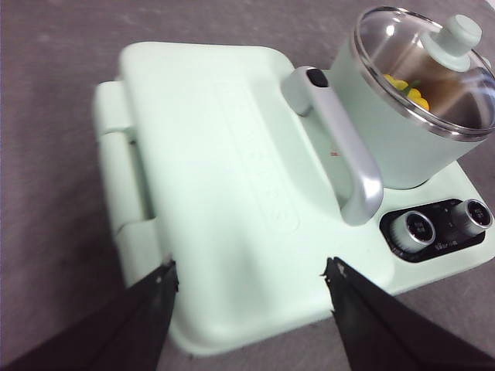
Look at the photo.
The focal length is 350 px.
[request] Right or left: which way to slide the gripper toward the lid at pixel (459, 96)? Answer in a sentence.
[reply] For alignment with the lid at pixel (459, 96), the direction of travel is right.
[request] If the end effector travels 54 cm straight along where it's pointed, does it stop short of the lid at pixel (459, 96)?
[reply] No.
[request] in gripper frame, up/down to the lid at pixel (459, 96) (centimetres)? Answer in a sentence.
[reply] The vertical component of the lid at pixel (459, 96)'s offset from the gripper axis, in the wrist image, is 3.0 cm up.
